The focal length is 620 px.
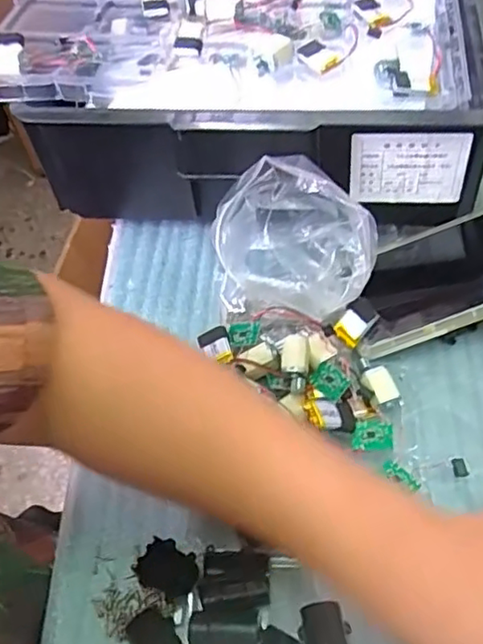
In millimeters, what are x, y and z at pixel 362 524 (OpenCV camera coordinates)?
(50, 84, 247)

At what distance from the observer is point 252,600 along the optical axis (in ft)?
1.085

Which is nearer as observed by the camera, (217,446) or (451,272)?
(217,446)

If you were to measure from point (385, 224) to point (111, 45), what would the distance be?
258 mm

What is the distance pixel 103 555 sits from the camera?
1.208 feet

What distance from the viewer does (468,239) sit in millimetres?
496

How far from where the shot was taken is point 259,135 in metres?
0.413

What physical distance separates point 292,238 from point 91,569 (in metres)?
0.264

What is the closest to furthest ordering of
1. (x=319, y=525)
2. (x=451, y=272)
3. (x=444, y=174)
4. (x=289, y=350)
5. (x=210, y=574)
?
(x=319, y=525) → (x=210, y=574) → (x=289, y=350) → (x=444, y=174) → (x=451, y=272)

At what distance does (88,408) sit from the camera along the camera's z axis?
29.7 cm

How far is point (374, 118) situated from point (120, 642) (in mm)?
356

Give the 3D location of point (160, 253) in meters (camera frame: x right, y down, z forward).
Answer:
(-0.065, -0.054, 0.512)

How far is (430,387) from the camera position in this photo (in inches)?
16.44

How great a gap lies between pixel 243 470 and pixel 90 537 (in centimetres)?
15.0

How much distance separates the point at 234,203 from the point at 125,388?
7.06 inches

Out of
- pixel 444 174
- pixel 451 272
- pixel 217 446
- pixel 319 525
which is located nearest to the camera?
pixel 319 525

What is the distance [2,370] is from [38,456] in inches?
40.47

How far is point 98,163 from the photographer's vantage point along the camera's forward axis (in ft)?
1.627

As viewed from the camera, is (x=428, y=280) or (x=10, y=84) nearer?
(x=10, y=84)

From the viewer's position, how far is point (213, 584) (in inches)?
13.20

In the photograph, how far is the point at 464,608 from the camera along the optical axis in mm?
220

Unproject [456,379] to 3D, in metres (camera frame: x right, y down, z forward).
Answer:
(0.150, 0.041, 0.422)
